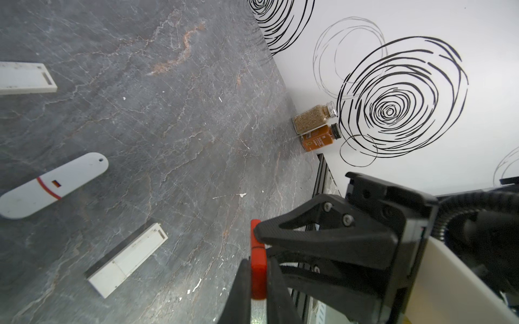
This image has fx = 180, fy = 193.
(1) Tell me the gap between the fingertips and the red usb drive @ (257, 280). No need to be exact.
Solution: 1 centimeter away.
